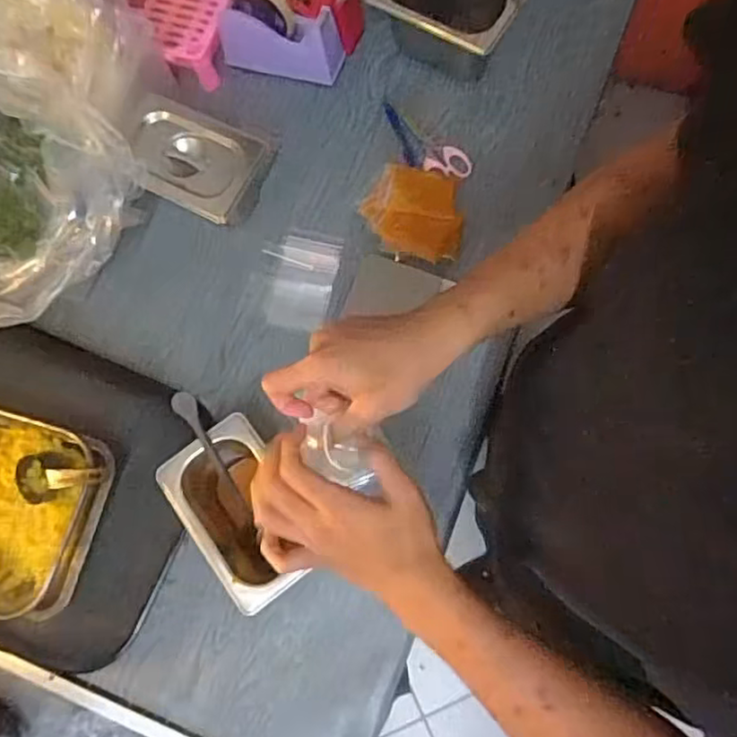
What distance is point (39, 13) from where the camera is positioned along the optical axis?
778 millimetres

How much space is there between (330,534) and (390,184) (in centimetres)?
50.0

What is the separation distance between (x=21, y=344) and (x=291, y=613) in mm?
474

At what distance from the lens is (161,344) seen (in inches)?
31.67

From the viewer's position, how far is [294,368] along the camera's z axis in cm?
45.3

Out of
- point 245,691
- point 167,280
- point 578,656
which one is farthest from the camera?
point 167,280

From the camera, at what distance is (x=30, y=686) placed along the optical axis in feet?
2.384

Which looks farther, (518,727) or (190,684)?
(190,684)

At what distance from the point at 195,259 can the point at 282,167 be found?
0.548 feet

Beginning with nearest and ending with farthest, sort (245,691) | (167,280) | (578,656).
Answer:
(578,656)
(245,691)
(167,280)

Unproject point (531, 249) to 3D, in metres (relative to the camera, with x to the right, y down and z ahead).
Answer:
(0.116, -0.085, 0.459)

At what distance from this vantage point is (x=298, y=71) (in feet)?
2.836

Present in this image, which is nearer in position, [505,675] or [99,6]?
[505,675]

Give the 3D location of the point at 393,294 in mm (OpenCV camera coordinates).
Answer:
(31, -92, 802)

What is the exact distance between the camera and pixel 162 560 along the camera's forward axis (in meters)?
0.744

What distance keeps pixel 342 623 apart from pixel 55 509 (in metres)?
0.350

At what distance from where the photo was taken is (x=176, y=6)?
922 mm

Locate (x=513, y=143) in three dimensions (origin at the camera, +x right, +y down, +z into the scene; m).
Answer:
(0.191, -0.297, 0.845)

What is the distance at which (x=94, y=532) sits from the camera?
0.726m

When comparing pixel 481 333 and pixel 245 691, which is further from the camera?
pixel 245 691

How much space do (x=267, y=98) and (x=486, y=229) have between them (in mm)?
350

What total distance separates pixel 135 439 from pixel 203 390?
0.333 feet

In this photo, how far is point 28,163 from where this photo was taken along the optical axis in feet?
2.367
